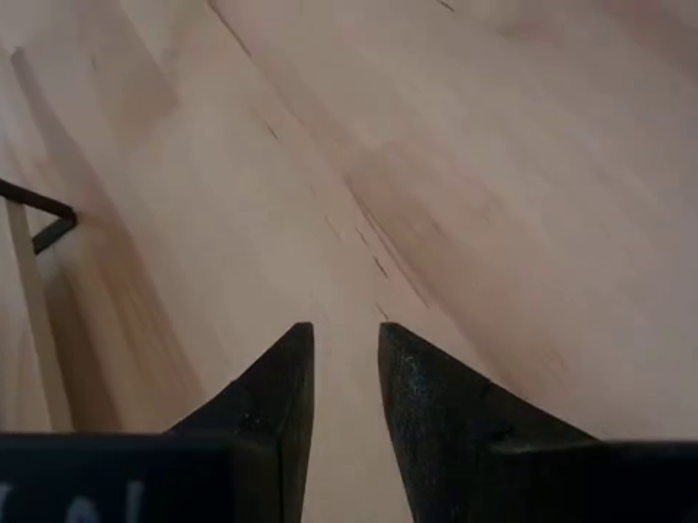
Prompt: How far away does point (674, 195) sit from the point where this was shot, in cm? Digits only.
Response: 17.0

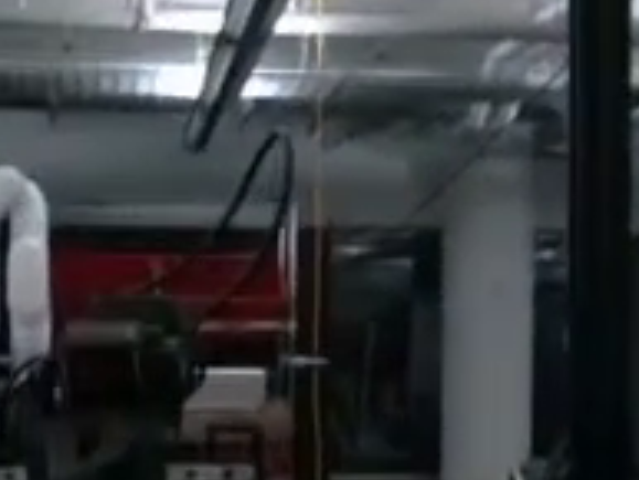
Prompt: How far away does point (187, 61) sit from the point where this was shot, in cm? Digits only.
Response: 498.0

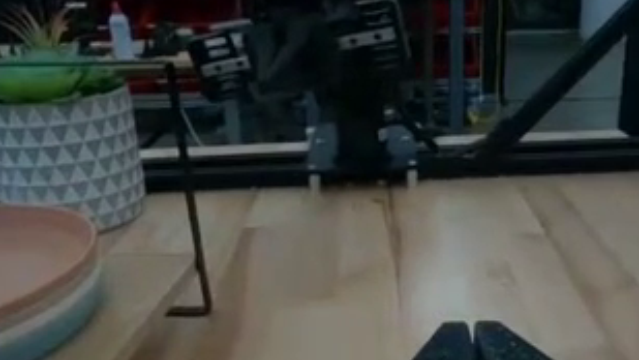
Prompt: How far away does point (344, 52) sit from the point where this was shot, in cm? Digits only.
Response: 59.1

